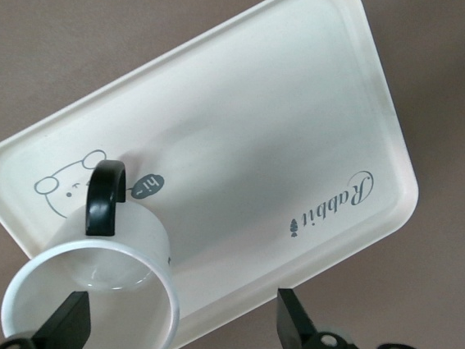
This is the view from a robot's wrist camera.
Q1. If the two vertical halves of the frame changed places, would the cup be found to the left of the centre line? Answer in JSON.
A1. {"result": "no"}

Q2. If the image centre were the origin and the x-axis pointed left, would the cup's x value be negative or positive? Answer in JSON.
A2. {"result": "positive"}

